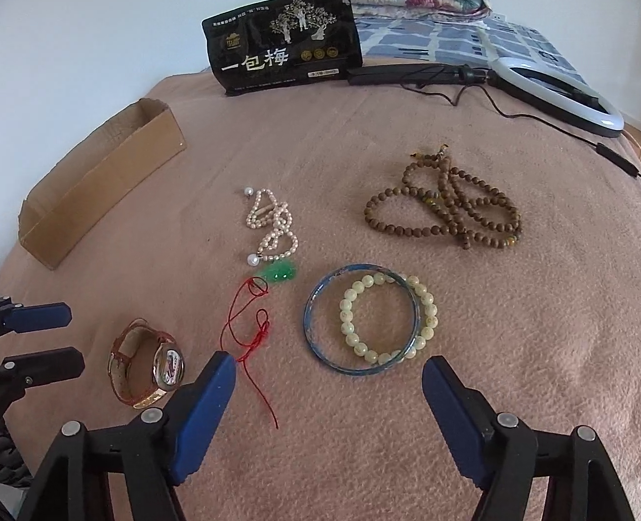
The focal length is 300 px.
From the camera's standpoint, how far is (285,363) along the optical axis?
0.172 m

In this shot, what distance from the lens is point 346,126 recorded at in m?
0.315

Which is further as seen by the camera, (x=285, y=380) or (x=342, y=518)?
(x=285, y=380)

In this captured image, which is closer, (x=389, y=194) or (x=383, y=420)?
(x=383, y=420)

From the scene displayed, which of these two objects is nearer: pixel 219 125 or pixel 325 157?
pixel 325 157

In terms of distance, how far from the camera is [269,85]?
0.427m

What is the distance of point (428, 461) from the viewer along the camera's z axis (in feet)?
0.410

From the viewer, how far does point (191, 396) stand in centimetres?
8.0

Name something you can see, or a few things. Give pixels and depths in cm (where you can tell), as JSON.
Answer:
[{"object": "blanket", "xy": [544, 375], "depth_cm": 13.5}, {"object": "pale cream bead bracelet", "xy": [426, 311]}, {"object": "box", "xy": [100, 182], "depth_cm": 28.1}, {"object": "watch", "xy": [144, 366], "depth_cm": 18.2}, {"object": "sheet", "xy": [446, 39], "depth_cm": 58.7}, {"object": "blue bangle", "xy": [317, 340]}]

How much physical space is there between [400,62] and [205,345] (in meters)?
0.500

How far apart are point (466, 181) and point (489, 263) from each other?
0.085 m

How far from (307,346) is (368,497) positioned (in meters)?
0.095

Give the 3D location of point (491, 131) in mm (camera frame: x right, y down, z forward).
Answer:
(190, -148, 281)

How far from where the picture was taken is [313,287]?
0.199m

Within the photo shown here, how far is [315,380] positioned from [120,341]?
143mm

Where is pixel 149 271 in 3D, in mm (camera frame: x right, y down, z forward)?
(-149, 8, 236)

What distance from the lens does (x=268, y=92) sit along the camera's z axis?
42.4 cm

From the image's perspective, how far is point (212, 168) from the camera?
0.311m
